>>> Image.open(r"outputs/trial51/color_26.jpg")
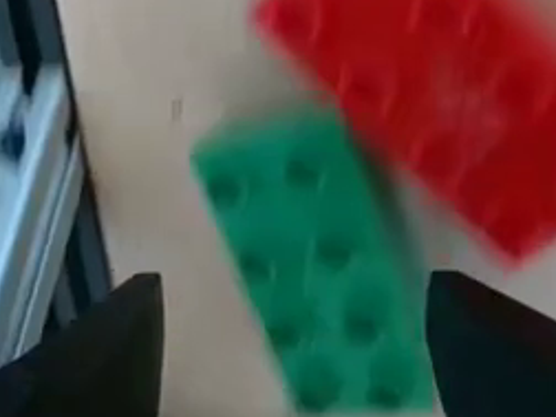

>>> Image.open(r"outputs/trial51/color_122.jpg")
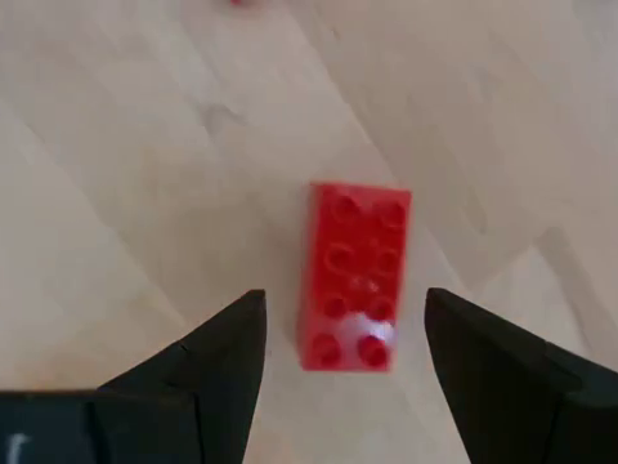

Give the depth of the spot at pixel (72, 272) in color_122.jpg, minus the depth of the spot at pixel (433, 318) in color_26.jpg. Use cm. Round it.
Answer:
2 cm
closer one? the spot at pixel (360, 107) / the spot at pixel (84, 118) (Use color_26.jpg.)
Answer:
the spot at pixel (360, 107)
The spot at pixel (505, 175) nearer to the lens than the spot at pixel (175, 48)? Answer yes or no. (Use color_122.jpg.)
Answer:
no
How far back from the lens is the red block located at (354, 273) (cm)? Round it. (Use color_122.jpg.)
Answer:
12 cm
